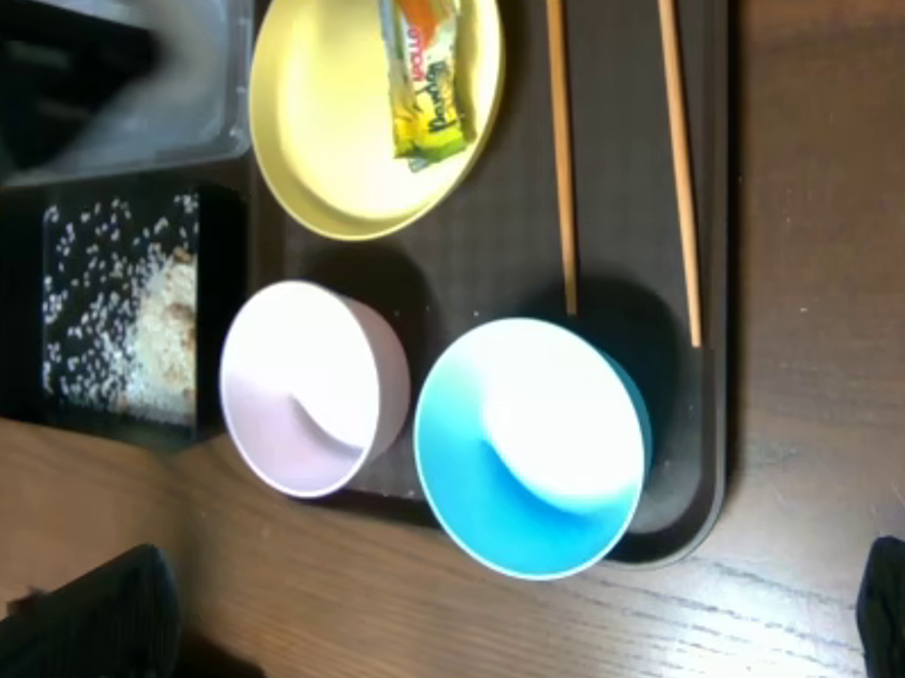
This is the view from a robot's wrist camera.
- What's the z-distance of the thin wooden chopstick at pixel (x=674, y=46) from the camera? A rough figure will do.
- Roughly 339 mm.
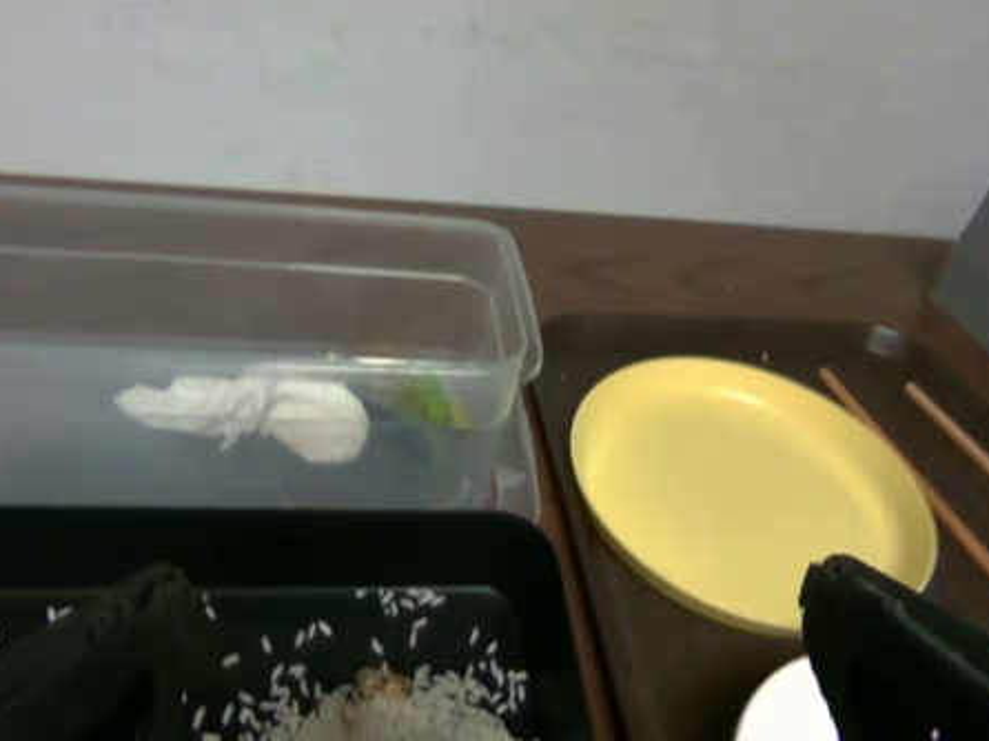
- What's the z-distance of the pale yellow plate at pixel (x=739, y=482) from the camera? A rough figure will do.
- Roughly 389 mm.
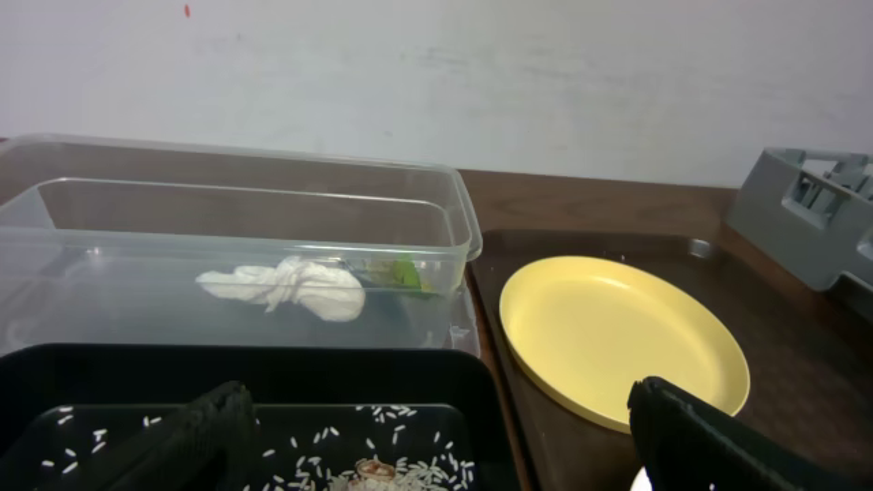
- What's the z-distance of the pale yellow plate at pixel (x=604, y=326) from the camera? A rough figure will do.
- Roughly 366 mm.
